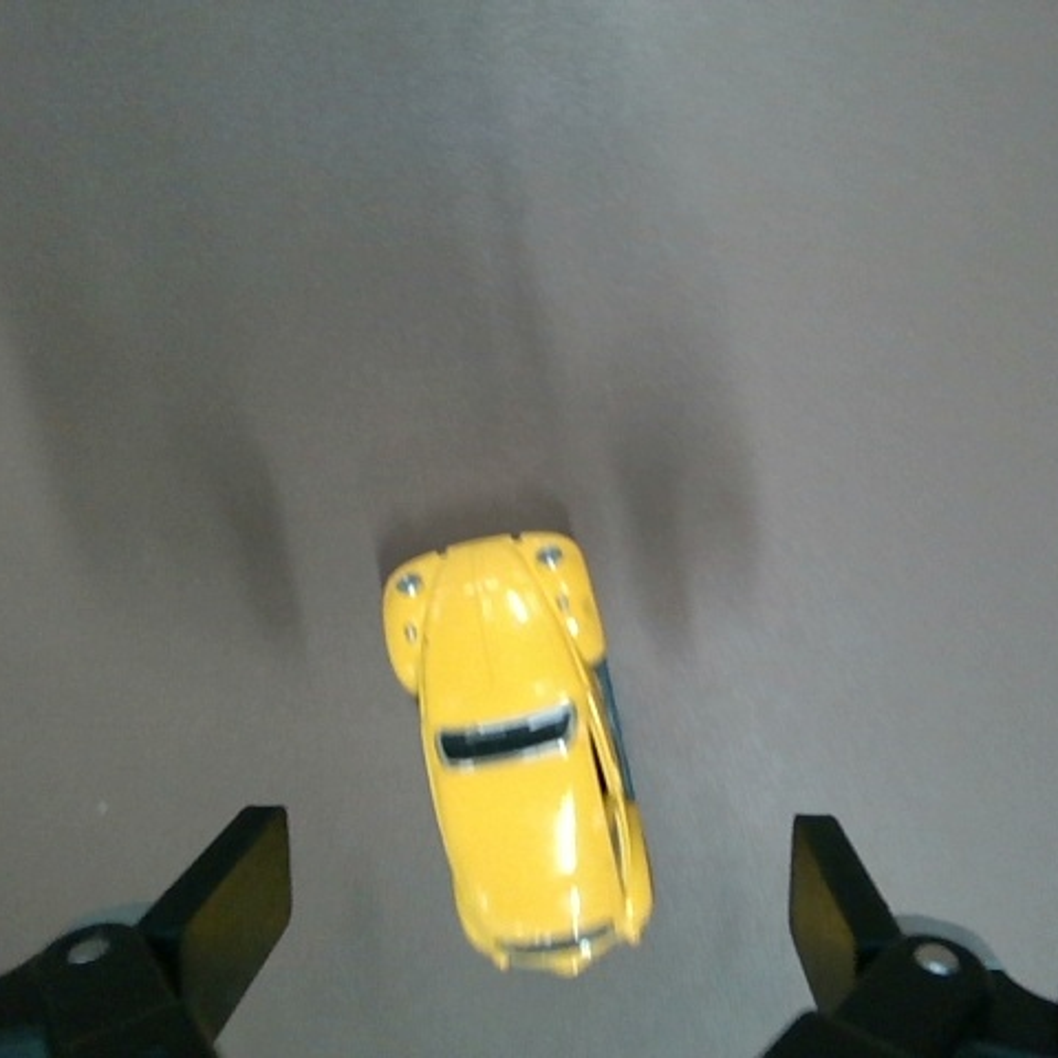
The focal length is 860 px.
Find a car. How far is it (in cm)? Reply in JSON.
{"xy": [521, 748], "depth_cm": 16.4}
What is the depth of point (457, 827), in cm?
16.9
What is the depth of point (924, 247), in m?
0.189
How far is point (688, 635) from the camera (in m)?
0.201
